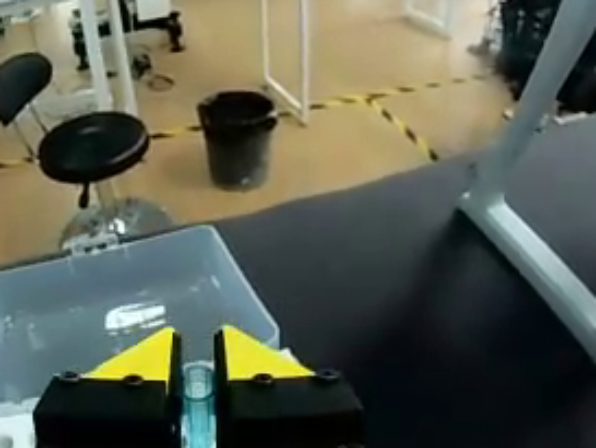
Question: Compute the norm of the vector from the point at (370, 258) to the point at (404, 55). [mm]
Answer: around 2635 millimetres

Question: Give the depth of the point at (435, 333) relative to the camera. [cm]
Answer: around 25.1 centimetres

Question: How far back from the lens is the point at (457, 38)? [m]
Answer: around 2.930 metres

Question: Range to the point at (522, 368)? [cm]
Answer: around 23.1 centimetres

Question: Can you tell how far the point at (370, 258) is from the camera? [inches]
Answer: around 11.6 inches

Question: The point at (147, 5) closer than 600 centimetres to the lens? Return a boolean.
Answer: true

